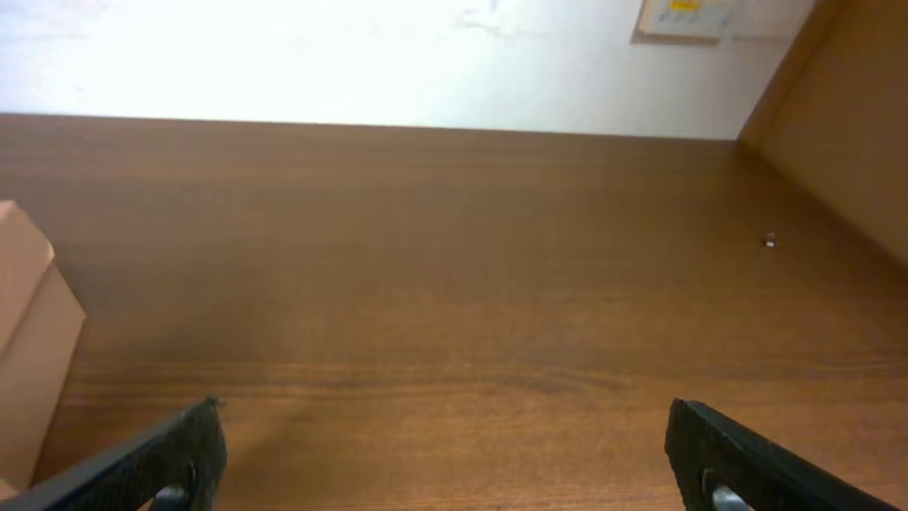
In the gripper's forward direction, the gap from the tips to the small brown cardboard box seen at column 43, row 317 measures one hundred sixty-three millimetres.
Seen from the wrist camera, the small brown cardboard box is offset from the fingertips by two hundred forty-nine millimetres left.
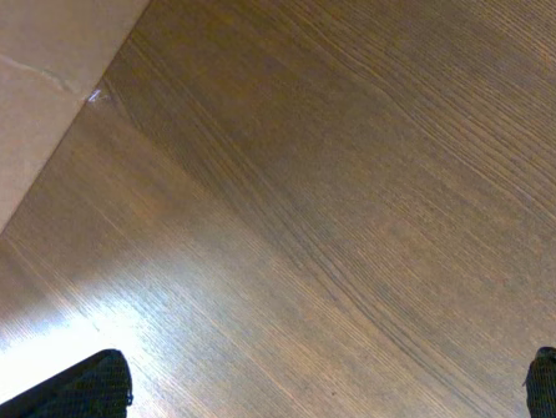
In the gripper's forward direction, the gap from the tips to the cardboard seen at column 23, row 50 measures three hundred twenty-two millimetres.
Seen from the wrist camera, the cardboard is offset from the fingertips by two hundred eighty-one millimetres left.
